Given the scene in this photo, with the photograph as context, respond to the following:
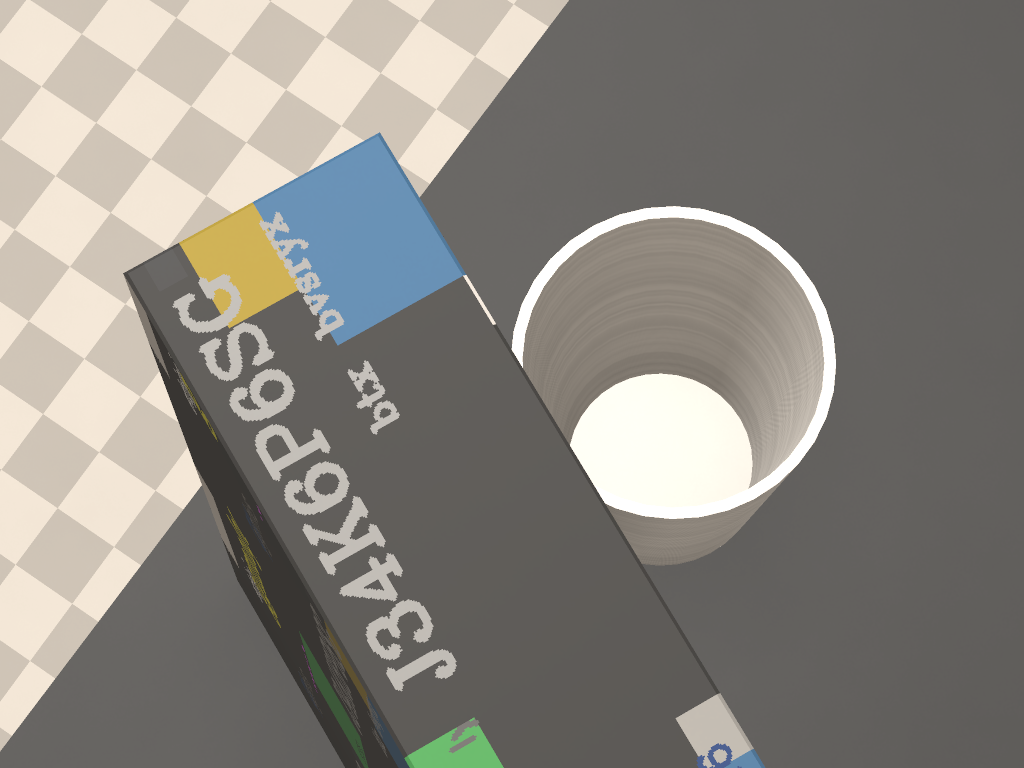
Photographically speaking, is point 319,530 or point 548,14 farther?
point 548,14

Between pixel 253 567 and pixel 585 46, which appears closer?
pixel 253 567

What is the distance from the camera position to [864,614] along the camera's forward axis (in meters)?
1.02

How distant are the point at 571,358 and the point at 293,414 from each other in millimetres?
263

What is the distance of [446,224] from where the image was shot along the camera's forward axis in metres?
1.05

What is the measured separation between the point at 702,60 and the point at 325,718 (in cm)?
23.5

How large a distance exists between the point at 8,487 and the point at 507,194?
0.63 metres

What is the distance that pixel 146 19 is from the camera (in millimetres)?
1691

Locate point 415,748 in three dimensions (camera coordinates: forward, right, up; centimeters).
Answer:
(71.3, -1.9, -7.2)

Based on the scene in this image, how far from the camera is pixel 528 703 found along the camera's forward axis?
715mm

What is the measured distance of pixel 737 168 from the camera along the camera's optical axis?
105.1cm

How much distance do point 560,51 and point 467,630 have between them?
373 millimetres

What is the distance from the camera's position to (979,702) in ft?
3.31

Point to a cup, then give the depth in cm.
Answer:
[679,370], 102.7 cm

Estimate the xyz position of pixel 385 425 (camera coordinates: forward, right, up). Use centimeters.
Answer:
(73.0, -2.5, -0.8)

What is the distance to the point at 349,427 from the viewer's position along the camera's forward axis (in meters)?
0.73

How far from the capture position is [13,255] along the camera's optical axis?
1660mm

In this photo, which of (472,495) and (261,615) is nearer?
(472,495)
